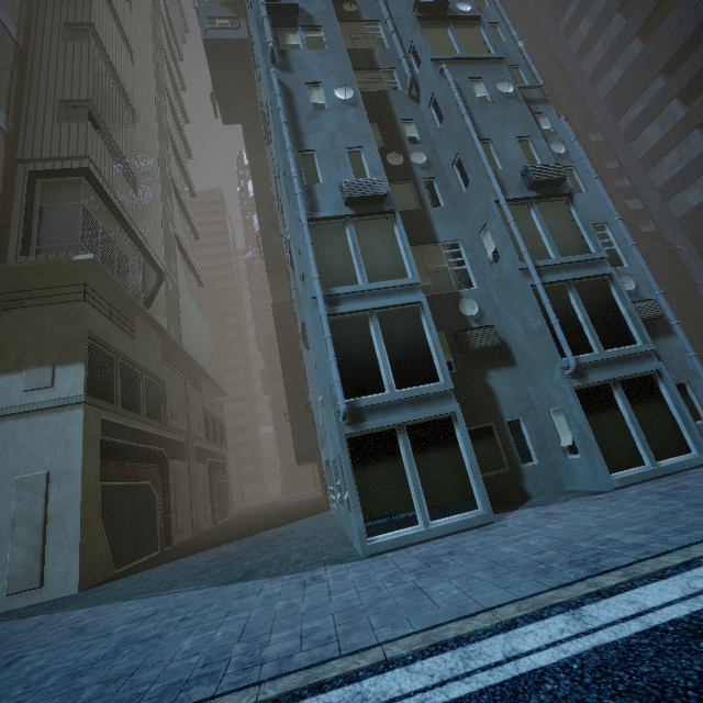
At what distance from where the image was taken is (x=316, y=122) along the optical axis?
1126 cm

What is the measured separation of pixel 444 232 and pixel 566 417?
7030 millimetres

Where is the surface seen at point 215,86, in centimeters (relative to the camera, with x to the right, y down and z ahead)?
(-996, -1947, 2580)

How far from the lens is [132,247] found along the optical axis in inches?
842

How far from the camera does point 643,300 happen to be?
38.7 ft

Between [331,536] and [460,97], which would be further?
[460,97]

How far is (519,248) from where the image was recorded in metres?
10.6

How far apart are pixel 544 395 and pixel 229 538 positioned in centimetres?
1455

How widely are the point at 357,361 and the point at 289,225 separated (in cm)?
699

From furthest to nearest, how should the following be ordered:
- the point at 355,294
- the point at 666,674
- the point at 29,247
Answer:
1. the point at 29,247
2. the point at 355,294
3. the point at 666,674

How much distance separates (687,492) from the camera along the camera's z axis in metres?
6.71

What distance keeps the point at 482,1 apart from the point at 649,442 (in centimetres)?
2165

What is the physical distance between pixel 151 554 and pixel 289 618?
14808 mm

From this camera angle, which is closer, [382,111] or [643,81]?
[382,111]

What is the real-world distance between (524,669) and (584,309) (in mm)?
9572

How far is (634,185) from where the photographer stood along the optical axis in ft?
87.9

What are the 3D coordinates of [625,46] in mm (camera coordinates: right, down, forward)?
(20589, -22899, 26406)

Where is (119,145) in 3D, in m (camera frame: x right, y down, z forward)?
(-13.48, -11.95, 20.39)

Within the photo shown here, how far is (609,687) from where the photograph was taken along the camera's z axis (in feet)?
8.14

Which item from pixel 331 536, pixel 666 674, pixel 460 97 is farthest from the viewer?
pixel 460 97

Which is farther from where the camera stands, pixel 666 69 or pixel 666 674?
pixel 666 69

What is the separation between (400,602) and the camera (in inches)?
182

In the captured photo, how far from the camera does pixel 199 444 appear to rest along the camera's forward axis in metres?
25.9
